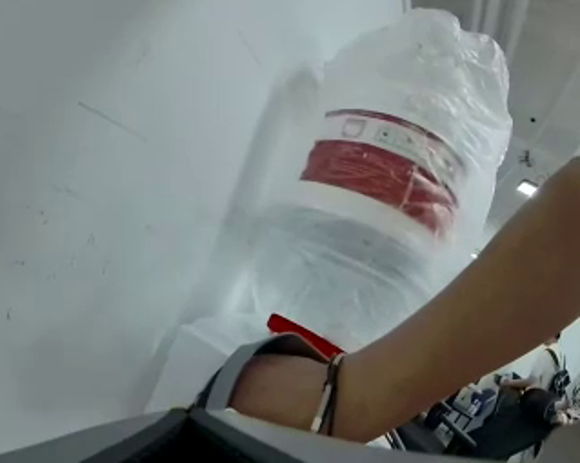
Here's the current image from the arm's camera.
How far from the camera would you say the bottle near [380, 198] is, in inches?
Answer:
Approx. 12.1 in
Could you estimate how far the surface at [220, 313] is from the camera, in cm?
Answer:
Approx. 40.3 cm
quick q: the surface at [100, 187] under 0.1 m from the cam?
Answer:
Nope
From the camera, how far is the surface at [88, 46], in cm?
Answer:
Approx. 13.7 cm
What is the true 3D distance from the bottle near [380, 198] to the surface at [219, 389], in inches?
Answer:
Approx. 9.6 in
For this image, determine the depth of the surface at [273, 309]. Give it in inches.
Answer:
Approx. 13.2 in
